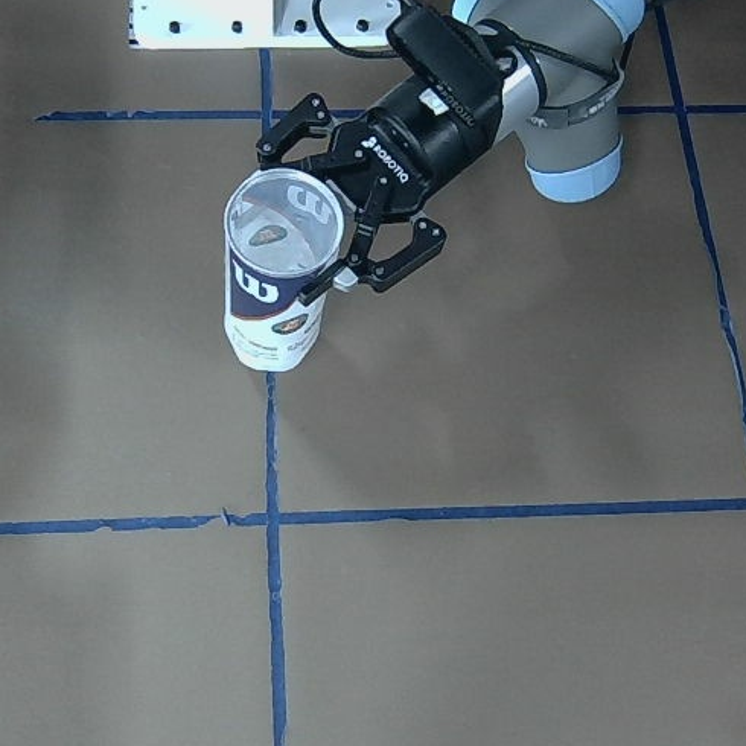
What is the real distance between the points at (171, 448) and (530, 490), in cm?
29.4
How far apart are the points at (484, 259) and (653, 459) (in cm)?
22.8
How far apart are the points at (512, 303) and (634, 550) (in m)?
0.236
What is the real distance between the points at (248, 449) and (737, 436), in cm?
40.9
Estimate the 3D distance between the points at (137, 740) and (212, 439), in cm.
23.9
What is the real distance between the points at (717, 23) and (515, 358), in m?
0.446
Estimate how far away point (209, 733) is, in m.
0.766
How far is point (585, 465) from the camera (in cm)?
86.7
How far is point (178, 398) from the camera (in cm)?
87.3
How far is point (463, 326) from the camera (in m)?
0.915
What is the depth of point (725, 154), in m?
1.006
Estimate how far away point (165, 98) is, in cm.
99.8
